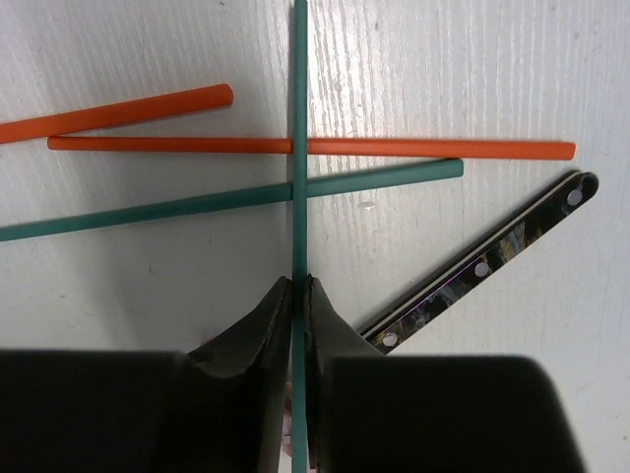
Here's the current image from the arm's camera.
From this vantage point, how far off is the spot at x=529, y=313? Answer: 176mm from the camera.
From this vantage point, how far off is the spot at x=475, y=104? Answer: 140mm from the camera.
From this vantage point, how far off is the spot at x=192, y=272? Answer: 147mm from the camera.
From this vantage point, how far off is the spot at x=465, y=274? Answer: 153mm from the camera.
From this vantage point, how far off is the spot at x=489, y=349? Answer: 180mm from the camera.
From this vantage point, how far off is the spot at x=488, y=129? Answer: 144mm from the camera.
